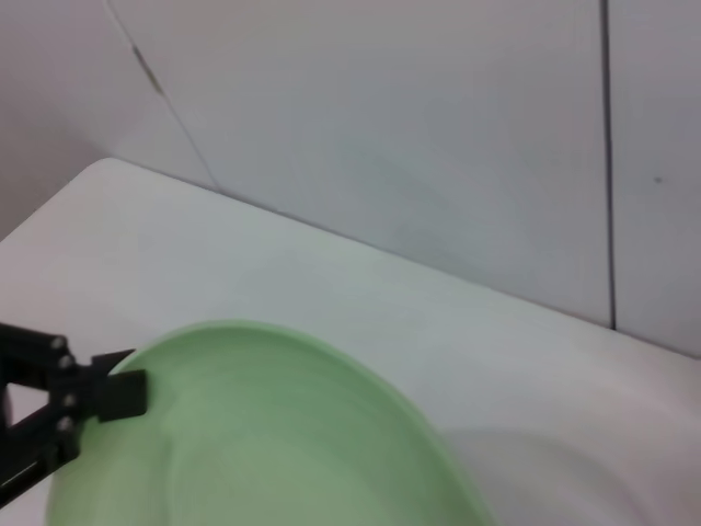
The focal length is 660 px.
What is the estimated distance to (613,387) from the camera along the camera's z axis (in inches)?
16.16

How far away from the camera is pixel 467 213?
0.439 metres

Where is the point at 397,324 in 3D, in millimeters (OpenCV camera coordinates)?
(29, 45, 491)

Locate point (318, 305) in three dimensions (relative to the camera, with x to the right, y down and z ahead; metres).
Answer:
(-0.032, 0.032, 0.528)

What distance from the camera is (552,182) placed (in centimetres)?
37.0

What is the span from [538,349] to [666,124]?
18.7 cm

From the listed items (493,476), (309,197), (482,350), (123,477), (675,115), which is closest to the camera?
(675,115)

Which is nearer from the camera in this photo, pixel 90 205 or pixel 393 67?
pixel 393 67

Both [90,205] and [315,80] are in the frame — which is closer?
[315,80]

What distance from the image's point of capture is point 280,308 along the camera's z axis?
537 millimetres

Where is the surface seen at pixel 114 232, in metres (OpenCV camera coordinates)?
(-0.249, -0.032, 0.683)

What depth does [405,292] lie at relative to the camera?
0.511 m

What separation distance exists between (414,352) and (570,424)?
11.6 centimetres

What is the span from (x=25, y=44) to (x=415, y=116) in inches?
19.50

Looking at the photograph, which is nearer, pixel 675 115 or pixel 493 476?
pixel 675 115

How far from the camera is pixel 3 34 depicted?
705 millimetres

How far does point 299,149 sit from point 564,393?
10.25 inches

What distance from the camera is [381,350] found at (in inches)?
18.88

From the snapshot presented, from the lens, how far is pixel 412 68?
1.215 ft

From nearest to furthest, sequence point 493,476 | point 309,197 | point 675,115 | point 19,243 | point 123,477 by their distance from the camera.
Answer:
point 675,115
point 123,477
point 493,476
point 309,197
point 19,243

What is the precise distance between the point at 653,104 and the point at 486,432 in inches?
8.52

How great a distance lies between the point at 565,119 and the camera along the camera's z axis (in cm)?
33.2

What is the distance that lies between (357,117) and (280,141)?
103 mm
